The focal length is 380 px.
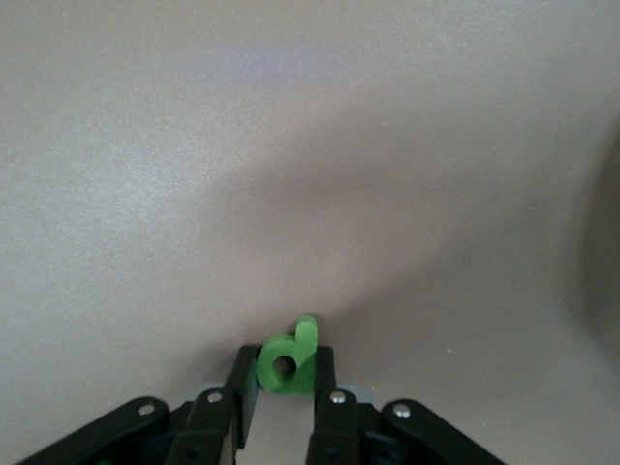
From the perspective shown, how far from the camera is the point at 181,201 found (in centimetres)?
14.8

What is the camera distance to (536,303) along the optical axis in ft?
0.525

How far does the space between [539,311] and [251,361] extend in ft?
0.406

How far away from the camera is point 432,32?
143mm

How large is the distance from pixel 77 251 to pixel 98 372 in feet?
0.171

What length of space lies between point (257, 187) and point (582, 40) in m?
0.140

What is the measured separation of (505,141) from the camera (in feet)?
0.491

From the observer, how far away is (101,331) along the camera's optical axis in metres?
0.154

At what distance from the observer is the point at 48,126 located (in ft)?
0.467

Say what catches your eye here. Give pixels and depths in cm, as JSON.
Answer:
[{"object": "small green letter", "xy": [289, 361], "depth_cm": 15.8}]

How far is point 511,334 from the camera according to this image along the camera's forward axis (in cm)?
16.2

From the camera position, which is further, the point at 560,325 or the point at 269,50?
the point at 560,325

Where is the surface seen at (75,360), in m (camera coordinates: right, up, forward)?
(-0.099, -0.053, 0.155)

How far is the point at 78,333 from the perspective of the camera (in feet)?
0.505

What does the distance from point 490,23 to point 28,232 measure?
0.199 metres

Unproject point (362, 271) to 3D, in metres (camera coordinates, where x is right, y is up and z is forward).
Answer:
(0.021, -0.016, 0.155)
